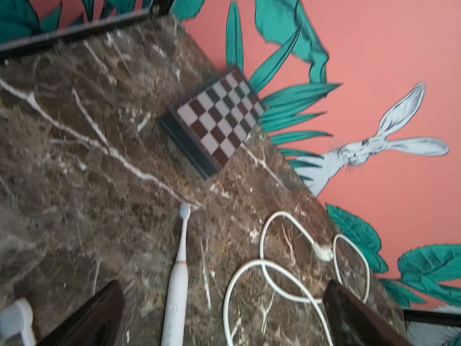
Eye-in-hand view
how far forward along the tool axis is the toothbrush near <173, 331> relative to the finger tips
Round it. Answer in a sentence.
The fingertips would draw even with the toothbrush near <173, 331> after a forward move of 0.07 m.
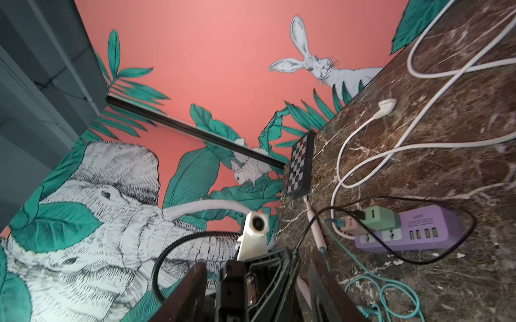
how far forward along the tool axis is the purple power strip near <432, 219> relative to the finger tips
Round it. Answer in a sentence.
The fingertips would draw even with the purple power strip near <432, 219> after a forward move of 0.14 m.
